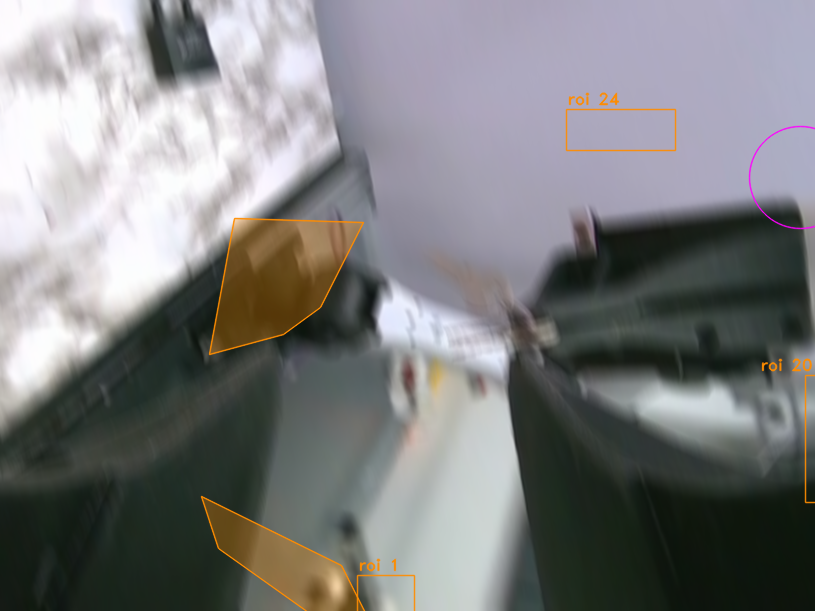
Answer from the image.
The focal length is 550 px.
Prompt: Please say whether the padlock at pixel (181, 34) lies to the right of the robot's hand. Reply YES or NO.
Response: NO

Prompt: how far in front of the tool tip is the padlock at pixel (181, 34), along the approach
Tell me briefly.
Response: Around 35.8 centimetres to go.

